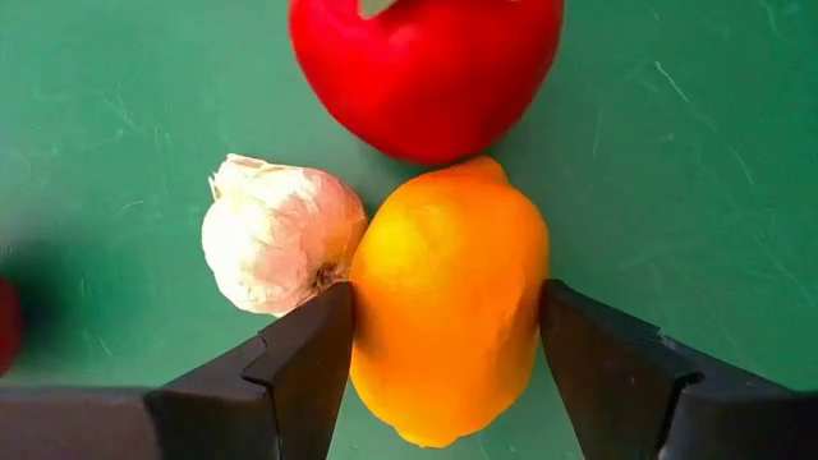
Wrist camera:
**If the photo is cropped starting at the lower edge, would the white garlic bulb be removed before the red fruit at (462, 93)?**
yes

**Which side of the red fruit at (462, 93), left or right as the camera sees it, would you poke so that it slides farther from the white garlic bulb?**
left

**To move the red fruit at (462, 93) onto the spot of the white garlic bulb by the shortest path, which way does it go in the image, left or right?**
left

